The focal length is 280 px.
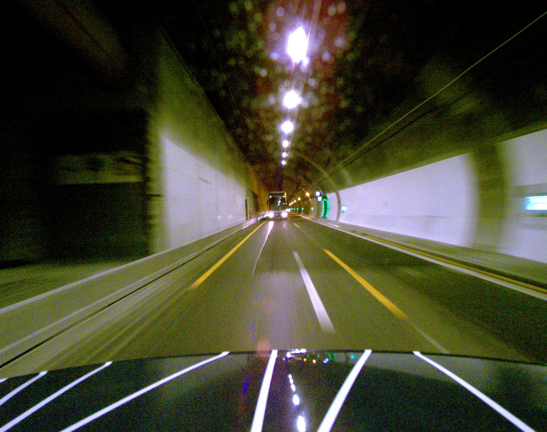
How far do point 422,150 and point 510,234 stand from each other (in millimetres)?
4495

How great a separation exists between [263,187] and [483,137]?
59918mm

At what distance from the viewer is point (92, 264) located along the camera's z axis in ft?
30.9

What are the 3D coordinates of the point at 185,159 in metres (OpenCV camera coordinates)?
(-3.69, -2.36, 11.50)

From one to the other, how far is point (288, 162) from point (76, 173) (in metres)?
25.5

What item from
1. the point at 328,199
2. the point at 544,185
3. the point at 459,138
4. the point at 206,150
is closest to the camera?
the point at 544,185

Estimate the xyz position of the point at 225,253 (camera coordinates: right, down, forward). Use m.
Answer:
(-1.86, 1.45, 10.72)

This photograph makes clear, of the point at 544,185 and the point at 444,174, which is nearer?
the point at 544,185

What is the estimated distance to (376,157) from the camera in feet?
48.9

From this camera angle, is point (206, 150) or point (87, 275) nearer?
point (87, 275)

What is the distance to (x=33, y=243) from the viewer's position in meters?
9.34

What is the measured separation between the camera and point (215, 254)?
35.1 feet

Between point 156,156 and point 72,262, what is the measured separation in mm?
4645

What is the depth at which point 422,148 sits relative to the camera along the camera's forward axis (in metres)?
10.5

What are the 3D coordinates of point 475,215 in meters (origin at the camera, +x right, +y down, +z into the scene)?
(6.28, -0.01, 8.62)

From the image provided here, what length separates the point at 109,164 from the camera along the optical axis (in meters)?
9.31

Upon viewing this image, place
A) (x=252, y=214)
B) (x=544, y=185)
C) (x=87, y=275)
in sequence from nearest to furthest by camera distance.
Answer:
(x=544, y=185) < (x=87, y=275) < (x=252, y=214)

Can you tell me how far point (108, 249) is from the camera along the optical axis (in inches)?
369

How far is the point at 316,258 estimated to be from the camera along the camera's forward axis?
9.20 meters

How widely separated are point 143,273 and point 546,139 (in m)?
9.20

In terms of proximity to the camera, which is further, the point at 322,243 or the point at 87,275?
the point at 322,243

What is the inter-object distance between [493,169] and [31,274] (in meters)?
13.9

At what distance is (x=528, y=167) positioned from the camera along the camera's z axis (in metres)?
6.64
